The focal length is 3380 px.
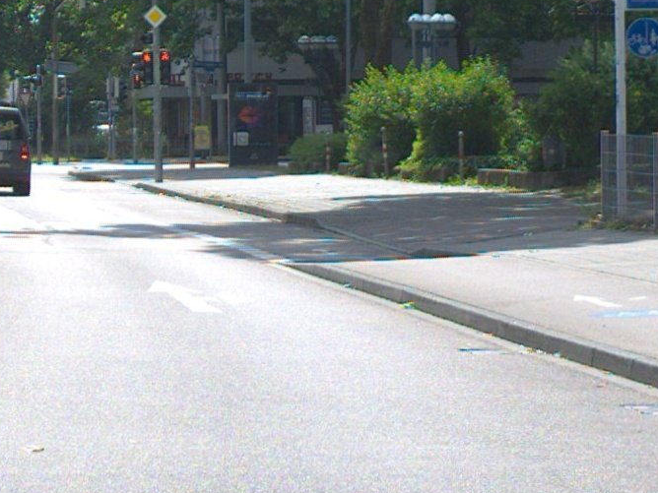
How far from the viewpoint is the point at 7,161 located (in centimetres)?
6953

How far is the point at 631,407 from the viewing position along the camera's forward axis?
18154 millimetres

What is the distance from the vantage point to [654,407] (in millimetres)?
18218

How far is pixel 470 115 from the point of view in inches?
2733

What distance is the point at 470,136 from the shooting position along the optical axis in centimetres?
6951

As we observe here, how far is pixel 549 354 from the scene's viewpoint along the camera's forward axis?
2226 cm

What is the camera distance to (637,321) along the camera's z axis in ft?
76.3

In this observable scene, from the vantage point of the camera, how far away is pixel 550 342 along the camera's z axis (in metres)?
23.2
